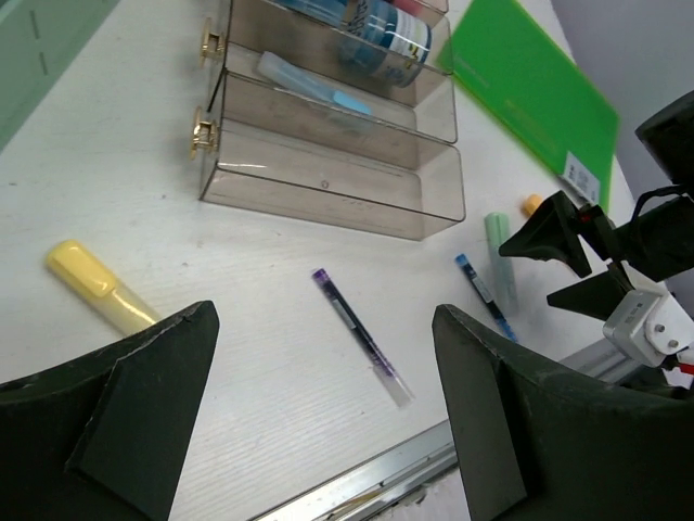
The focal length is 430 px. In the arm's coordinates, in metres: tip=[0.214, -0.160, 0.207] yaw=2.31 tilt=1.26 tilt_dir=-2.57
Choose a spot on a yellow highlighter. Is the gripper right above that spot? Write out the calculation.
Yellow highlighter: pixel (71, 261)
Where the gripper would land: (208, 363)
Gap right in the image ≈ -0.098 m
Gap up in the image ≈ 0.058 m
Image right, in the arm's axes = (cos(yaw), sin(yaw)) = (cos(2.31), sin(2.31)) = (-0.674, 0.739)
Image up, in the arm's axes = (-sin(yaw), cos(yaw)) = (-0.739, -0.674)
Move = gap right · image right + gap up · image up = -0.098 · (-0.674, 0.739) + 0.058 · (-0.739, -0.674) = (0.023, -0.112) m
Target = tip + move = (0.214, -0.160) + (0.023, -0.112) = (0.237, -0.272) m
Length of the move = √(0.023² + (-0.112)²) = 0.114 m
Lined up (within 0.02 m)? 0.114 ≥ 0.02, so no
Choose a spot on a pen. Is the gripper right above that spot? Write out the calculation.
Pen: pixel (384, 369)
Where the gripper would land: (208, 363)
Gap right in the image ≈ 0.151 m
Gap up in the image ≈ 0.003 m
Image right, in the arm's axes = (cos(yaw), sin(yaw)) = (cos(2.31), sin(2.31)) = (-0.674, 0.739)
Image up, in the arm's axes = (-sin(yaw), cos(yaw)) = (-0.739, -0.674)
Move = gap right · image right + gap up · image up = 0.151 · (-0.674, 0.739) + 0.003 · (-0.739, -0.674) = (-0.104, 0.110) m
Target = tip + move = (0.214, -0.160) + (-0.104, 0.110) = (0.110, -0.050) m
Length of the move = √((-0.104)² + 0.110²) = 0.151 m
Lined up (within 0.02 m)? 0.151 ≥ 0.02, so no
